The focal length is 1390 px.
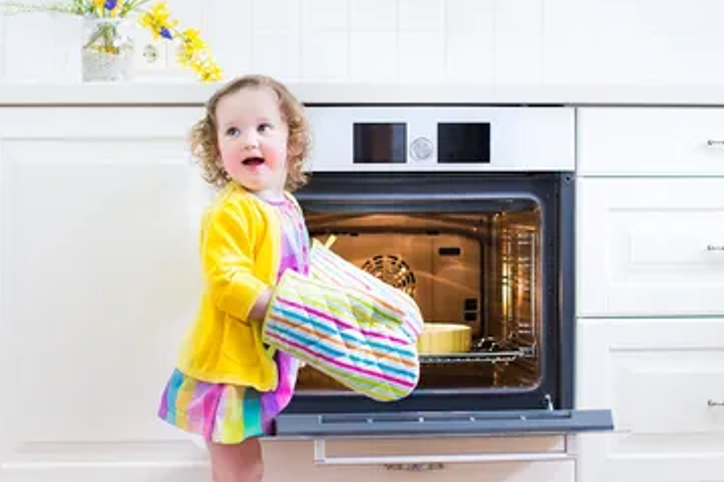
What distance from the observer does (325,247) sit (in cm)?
227

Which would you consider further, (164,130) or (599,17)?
(599,17)

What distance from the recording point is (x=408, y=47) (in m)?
3.01

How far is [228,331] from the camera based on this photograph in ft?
7.11

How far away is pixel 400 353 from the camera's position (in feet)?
6.99

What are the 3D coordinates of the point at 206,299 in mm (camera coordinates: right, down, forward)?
(-241, 91, 2185)

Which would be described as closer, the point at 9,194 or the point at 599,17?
the point at 9,194

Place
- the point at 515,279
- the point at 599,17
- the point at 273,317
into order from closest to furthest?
the point at 273,317 < the point at 515,279 < the point at 599,17

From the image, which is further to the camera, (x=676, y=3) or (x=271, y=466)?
(x=676, y=3)

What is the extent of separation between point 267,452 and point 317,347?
0.38 m

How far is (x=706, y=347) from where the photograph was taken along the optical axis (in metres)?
2.43

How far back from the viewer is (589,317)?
2415 mm

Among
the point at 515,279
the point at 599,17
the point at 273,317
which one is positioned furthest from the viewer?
the point at 599,17

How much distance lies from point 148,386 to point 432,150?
63 cm

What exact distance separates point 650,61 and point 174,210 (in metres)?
1.21

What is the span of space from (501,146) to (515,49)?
27.5 inches

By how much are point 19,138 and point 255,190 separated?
0.45 metres

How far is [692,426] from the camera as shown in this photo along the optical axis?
243 cm

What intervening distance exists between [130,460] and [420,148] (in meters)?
0.73

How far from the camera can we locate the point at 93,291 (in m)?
2.38

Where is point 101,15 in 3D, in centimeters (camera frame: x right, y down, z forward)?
(-48, -42, 261)

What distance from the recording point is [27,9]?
2709 mm

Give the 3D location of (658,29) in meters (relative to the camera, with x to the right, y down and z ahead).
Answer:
(0.66, -0.47, 3.05)
